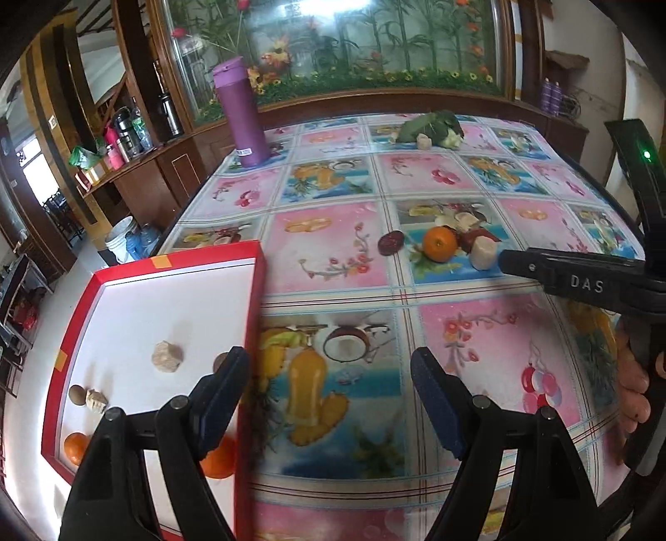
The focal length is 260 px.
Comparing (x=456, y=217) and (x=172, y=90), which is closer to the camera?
(x=456, y=217)

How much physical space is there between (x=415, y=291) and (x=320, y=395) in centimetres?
11.3

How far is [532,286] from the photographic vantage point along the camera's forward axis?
0.609ft

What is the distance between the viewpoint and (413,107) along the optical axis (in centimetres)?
102.4

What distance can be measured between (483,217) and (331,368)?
0.775 feet

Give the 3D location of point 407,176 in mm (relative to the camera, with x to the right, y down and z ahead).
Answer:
(109, -148, 329)

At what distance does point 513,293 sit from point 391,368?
132 mm

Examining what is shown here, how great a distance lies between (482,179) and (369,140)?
235mm

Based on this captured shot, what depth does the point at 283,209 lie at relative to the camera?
315mm

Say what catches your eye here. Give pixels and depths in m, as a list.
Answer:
- red tray (250, 333): 0.178 m

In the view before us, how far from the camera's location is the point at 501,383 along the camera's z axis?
0.141 metres

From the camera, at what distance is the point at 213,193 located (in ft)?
1.264

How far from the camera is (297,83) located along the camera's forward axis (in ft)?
3.310

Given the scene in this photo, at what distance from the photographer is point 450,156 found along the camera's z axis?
36.4cm

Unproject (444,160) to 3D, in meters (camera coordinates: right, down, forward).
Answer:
(0.185, -0.197, 0.356)

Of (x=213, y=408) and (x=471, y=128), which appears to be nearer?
(x=213, y=408)

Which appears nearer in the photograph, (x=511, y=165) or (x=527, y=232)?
(x=527, y=232)

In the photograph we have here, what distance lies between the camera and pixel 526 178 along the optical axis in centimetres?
30.4
